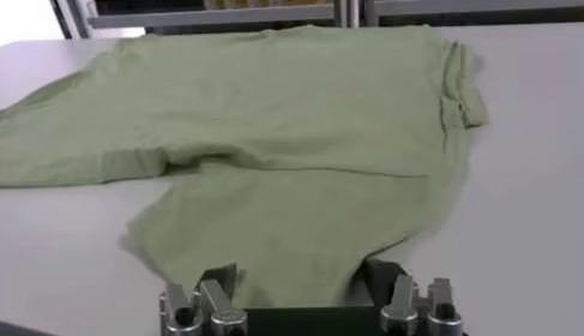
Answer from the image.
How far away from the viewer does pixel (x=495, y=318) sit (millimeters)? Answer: Roughly 193 mm.
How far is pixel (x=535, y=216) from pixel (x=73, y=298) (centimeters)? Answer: About 28.7 cm.
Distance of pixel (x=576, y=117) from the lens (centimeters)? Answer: Estimated at 32.3 cm.
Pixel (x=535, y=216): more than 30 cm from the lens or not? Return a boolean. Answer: False
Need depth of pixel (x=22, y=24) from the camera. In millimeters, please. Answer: Depth: 2344 mm.
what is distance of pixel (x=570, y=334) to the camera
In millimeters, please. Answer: The camera is 182 mm from pixel (x=570, y=334).
